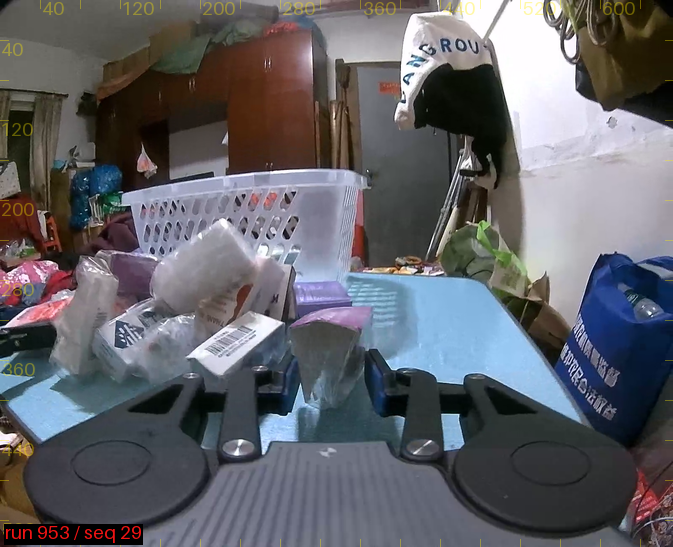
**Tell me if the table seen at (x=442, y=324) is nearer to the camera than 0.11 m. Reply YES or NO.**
NO

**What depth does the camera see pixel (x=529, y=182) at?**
0.93 m

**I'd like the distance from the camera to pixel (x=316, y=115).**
2.29 m

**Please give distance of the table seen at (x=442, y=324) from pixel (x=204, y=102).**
2.97 m

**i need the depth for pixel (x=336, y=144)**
2.63 m

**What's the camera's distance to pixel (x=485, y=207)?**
1.43 m

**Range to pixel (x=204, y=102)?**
2.36 m

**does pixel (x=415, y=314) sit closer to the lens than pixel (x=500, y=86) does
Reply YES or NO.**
YES

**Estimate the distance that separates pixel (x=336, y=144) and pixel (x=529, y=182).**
2.03 m

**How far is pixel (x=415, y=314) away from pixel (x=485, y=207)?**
1.39 m

